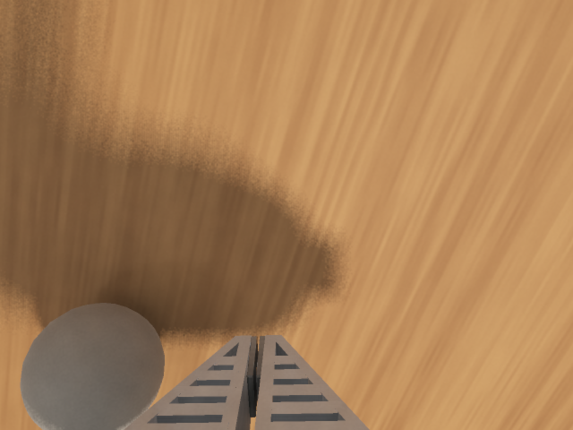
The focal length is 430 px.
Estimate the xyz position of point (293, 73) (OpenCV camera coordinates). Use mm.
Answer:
(2, -39, 118)

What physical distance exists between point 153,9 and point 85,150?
0.147 feet

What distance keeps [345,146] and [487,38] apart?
0.153 feet

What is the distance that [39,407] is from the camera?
0.374 ft

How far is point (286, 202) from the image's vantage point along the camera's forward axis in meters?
0.132

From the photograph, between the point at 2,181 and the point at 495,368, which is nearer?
the point at 2,181

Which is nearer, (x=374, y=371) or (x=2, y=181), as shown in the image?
(x=2, y=181)

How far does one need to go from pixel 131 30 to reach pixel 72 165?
0.044 m

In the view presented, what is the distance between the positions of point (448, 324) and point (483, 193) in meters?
0.047

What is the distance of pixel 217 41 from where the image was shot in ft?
0.379

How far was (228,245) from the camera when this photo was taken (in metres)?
0.138

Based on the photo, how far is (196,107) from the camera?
0.401ft

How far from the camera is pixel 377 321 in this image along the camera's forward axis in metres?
0.147

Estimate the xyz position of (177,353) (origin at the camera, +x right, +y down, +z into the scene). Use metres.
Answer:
(-0.039, 0.050, 0.154)

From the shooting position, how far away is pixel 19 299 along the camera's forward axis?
0.484ft

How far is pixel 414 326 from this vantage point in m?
0.147
